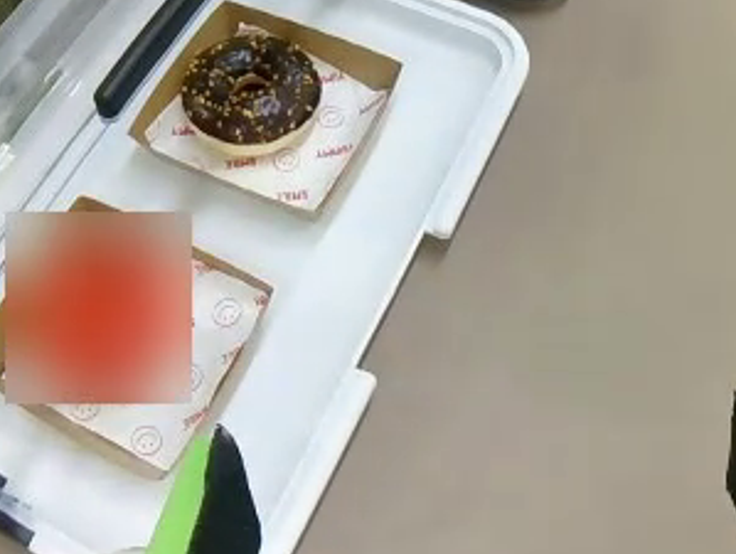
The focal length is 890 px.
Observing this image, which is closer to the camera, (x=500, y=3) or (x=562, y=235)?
(x=562, y=235)

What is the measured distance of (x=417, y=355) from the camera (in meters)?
0.538

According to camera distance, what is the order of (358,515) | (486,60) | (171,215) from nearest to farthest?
(358,515) → (171,215) → (486,60)

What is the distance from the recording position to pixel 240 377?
0.522 m

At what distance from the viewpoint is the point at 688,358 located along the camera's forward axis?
1.764 ft

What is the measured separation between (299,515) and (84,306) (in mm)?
176

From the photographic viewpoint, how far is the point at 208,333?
53.3cm

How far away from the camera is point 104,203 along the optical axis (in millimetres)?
560

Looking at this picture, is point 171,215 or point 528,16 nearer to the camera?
point 171,215

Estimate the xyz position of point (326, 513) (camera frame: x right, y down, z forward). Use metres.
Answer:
(-0.024, 0.135, 0.499)

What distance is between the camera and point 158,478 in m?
0.494

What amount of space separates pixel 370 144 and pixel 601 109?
17.0cm

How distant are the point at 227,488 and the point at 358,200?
440 mm

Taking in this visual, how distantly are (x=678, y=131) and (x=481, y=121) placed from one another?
0.151 metres

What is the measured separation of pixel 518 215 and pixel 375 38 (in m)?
0.167

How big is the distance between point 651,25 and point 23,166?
485mm

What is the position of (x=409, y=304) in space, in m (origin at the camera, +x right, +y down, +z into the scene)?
(0.026, 0.017, 0.552)

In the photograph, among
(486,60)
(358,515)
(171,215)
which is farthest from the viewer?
(486,60)

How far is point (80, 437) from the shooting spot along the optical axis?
500mm

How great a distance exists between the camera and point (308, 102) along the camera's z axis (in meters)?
0.580

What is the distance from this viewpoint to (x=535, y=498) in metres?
0.503

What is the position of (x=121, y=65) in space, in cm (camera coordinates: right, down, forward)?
(-10.9, -9.1, 37.3)

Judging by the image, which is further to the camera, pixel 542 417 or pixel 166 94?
pixel 166 94
